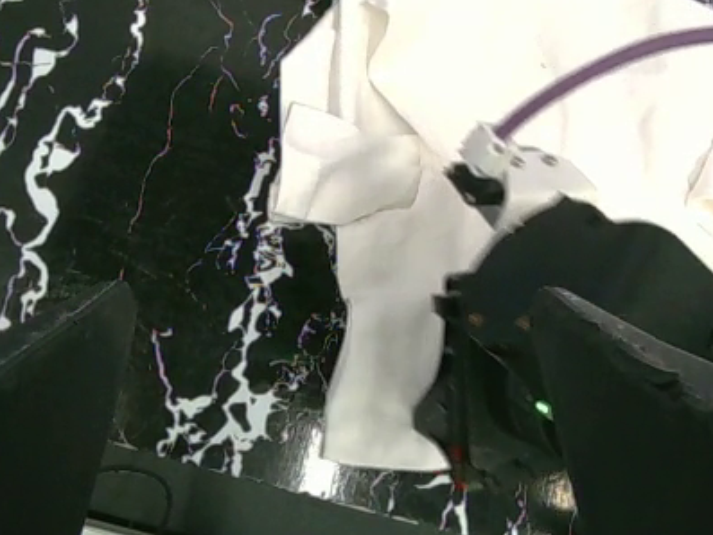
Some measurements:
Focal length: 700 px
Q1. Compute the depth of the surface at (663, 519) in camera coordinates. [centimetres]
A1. Looks like 9.7 cm.

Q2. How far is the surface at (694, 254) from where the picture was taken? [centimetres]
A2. Close to 19.9 cm.

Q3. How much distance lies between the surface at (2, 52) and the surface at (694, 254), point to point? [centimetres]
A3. Best guess: 38.5 cm.

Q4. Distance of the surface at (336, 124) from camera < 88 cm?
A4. Yes

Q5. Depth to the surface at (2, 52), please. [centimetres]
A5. 39.9 cm or so.

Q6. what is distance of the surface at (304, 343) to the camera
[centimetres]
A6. The surface at (304, 343) sits about 41.5 cm away.

